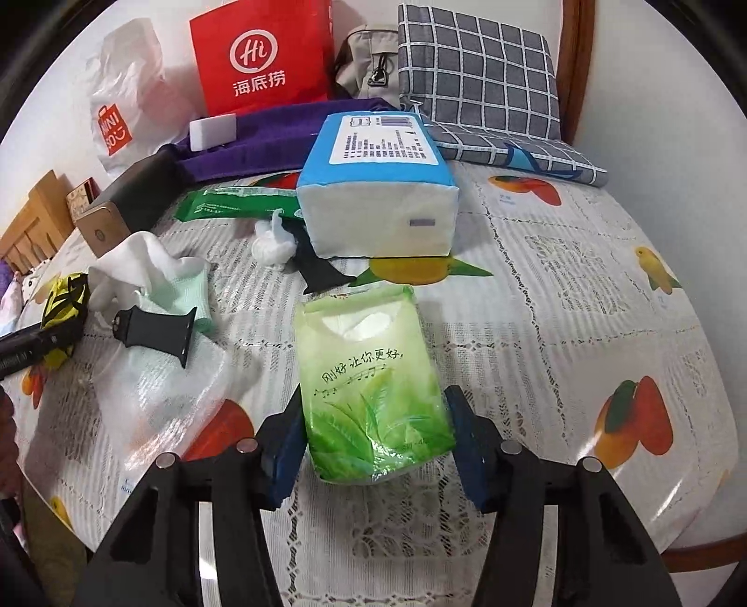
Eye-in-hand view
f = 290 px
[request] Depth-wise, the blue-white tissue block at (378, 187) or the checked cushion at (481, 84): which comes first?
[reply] the blue-white tissue block
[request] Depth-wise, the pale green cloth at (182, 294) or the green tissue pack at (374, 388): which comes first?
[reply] the green tissue pack
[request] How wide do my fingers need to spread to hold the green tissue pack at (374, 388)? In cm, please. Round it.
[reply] about 5 centimetres
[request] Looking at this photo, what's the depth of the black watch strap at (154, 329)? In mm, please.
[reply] about 129 millimetres
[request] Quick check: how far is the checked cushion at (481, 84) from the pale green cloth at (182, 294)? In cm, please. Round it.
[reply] about 45 centimetres
